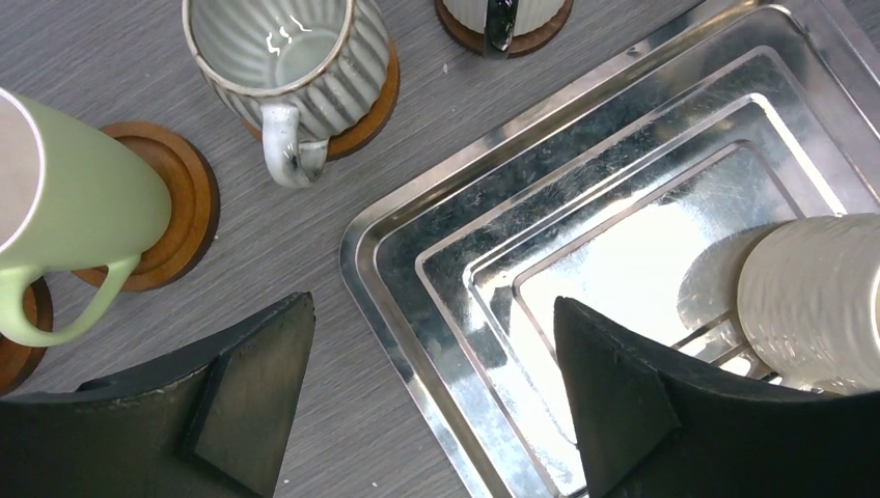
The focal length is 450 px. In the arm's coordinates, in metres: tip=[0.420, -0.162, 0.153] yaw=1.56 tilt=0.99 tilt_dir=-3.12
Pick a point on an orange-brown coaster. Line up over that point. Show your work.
Orange-brown coaster: pixel (157, 144)
Going straight down, the gripper lands at: (446, 306)
Offset right in the image ≈ -0.185 m
Offset up in the image ≈ 0.103 m
Image right, in the arm's axes = (cos(yaw), sin(yaw)) = (cos(1.56), sin(1.56)) = (0.011, 1.000)
Image up, in the arm's axes = (-sin(yaw), cos(yaw)) = (-1.000, 0.011)
Move = offset right × image right + offset up × image up = -0.185 × (0.011, 1.000) + 0.103 × (-1.000, 0.011) = (-0.105, -0.184) m
Goal = tip + move = (0.420, -0.162) + (-0.105, -0.184) = (0.315, -0.346) m
Length of the move = √((-0.105)² + (-0.184)²) = 0.212 m
Lined up already (within 0.02 m)? 0.212 ≥ 0.02, so no
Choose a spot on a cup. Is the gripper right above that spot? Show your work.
Cup: pixel (83, 194)
Going straight down, the gripper lands at: (446, 306)
Offset right in the image ≈ -0.165 m
Offset up in the image ≈ 0.050 m
Image right, in the arm's axes = (cos(yaw), sin(yaw)) = (cos(1.56), sin(1.56)) = (0.011, 1.000)
Image up, in the arm's axes = (-sin(yaw), cos(yaw)) = (-1.000, 0.011)
Move = offset right × image right + offset up × image up = -0.165 × (0.011, 1.000) + 0.050 × (-1.000, 0.011) = (-0.052, -0.164) m
Goal = tip + move = (0.420, -0.162) + (-0.052, -0.164) = (0.368, -0.326) m
Length of the move = √((-0.052)² + (-0.164)²) = 0.172 m
Lined up (within 0.02 m)? 0.172 ≥ 0.02, so no
